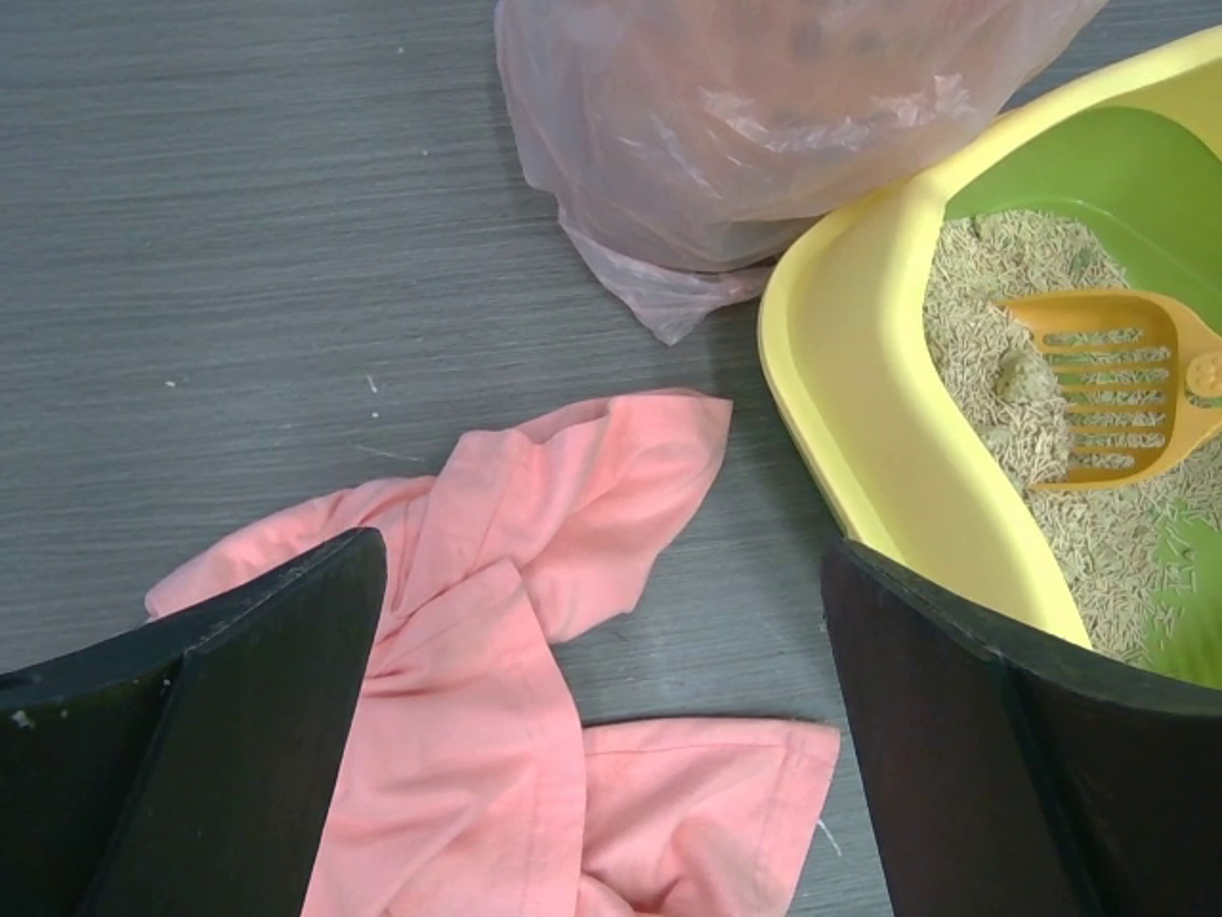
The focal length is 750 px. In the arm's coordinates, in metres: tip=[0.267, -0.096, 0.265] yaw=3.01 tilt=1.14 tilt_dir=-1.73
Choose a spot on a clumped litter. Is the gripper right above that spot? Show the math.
Clumped litter: at (1121, 554)
Spot straight below the gripper: (573, 611)
Error right in the picture ≈ 0.297 m
Error up in the picture ≈ 0.034 m
Picture right, in the arm's axes = (cos(yaw), sin(yaw)) = (cos(3.01), sin(3.01)) = (-0.991, 0.131)
Picture up, in the arm's axes = (-sin(yaw), cos(yaw)) = (-0.131, -0.991)
Move = error right × picture right + error up × picture up = 0.297 × (-0.991, 0.131) + 0.034 × (-0.131, -0.991) = (-0.299, 0.005) m
Goal = tip + move = (0.267, -0.096) + (-0.299, 0.005) = (-0.032, -0.091) m
Distance to move = √((-0.299)² + 0.005²) = 0.299 m
Lined up (within 0.02 m)? 0.299 ≥ 0.02, so no
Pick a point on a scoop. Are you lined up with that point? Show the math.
Scoop: at (1131, 354)
Spot straight below the gripper: (573, 611)
Error right in the picture ≈ 0.277 m
Error up in the picture ≈ 0.128 m
Picture right, in the arm's axes = (cos(yaw), sin(yaw)) = (cos(3.01), sin(3.01)) = (-0.991, 0.131)
Picture up, in the arm's axes = (-sin(yaw), cos(yaw)) = (-0.131, -0.991)
Move = error right × picture right + error up × picture up = 0.277 × (-0.991, 0.131) + 0.128 × (-0.131, -0.991) = (-0.291, -0.091) m
Goal = tip + move = (0.267, -0.096) + (-0.291, -0.091) = (-0.024, -0.187) m
Distance to move = √((-0.291)² + (-0.091)²) = 0.305 m
Lined up (within 0.02 m)? 0.305 ≥ 0.02, so no
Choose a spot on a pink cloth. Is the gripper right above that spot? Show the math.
Pink cloth: at (478, 803)
Spot straight below the gripper: (573, 611)
Error right in the picture ≈ -0.041 m
Error up in the picture ≈ -0.085 m
Picture right, in the arm's axes = (cos(yaw), sin(yaw)) = (cos(3.01), sin(3.01)) = (-0.991, 0.131)
Picture up, in the arm's axes = (-sin(yaw), cos(yaw)) = (-0.131, -0.991)
Move = error right × picture right + error up × picture up = -0.041 × (-0.991, 0.131) + (-0.085) × (-0.131, -0.991) = (0.052, 0.079) m
Goal = tip + move = (0.267, -0.096) + (0.052, 0.079) = (0.319, -0.017) m
Distance to move = √(0.052² + 0.079²) = 0.095 m
Lined up (within 0.02 m)? 0.095 ≥ 0.02, so no
